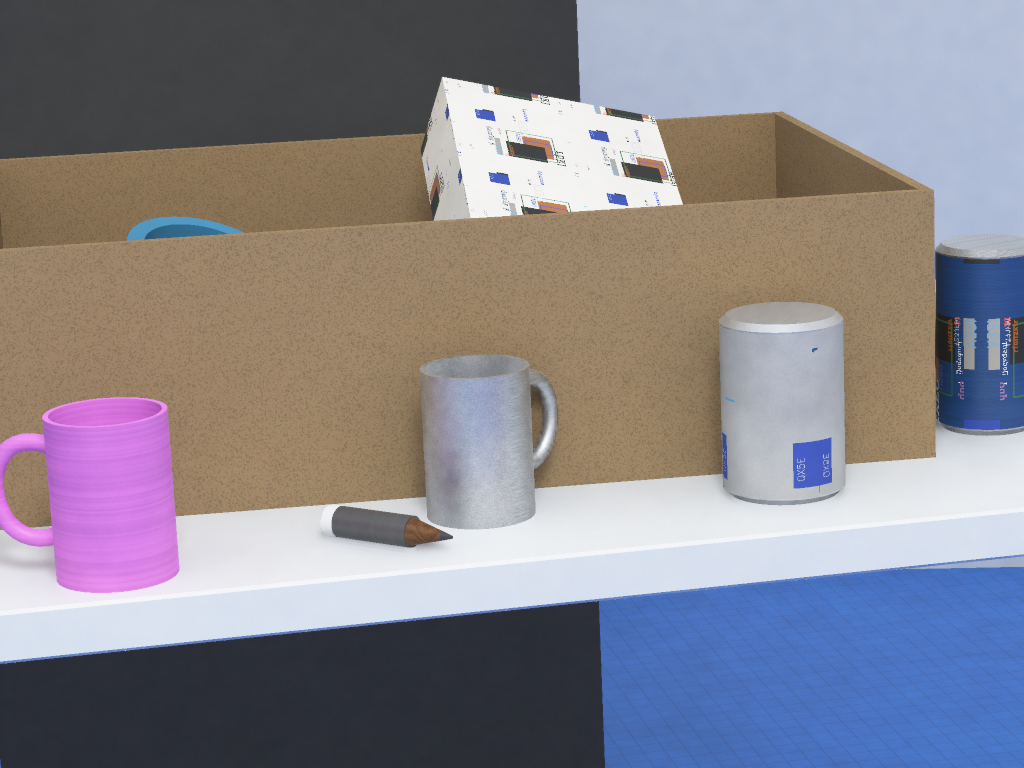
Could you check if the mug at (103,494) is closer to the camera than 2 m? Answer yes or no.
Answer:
yes
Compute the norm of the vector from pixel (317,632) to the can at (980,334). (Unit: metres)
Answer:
1.70 m
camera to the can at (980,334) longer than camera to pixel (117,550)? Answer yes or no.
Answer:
yes
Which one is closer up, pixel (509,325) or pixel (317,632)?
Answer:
pixel (509,325)
